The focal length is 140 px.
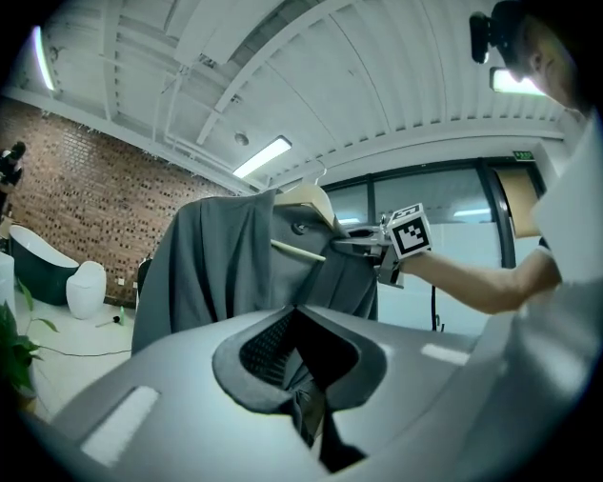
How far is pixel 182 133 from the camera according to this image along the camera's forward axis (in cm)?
154.5

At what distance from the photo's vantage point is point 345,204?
2.222 meters

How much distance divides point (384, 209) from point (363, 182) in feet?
1.796

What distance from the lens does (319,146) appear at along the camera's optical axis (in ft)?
6.215

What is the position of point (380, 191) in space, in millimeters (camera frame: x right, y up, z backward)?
(1147, 704, -1874)

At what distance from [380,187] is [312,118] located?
4.327 ft

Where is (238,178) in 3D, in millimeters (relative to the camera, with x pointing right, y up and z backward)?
(-1284, 1280, -2652)

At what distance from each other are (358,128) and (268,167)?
1.708m

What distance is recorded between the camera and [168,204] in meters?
1.764

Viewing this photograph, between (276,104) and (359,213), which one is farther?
(359,213)

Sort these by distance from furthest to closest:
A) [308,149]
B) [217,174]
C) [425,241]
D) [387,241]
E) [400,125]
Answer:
[217,174]
[308,149]
[400,125]
[387,241]
[425,241]

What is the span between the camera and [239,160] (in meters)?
2.306

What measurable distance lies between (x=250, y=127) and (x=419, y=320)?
3.219 meters

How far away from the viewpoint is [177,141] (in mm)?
1470

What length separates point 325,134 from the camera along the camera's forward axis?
167.0cm

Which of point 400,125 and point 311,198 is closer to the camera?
point 311,198

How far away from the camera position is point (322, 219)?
1.008ft
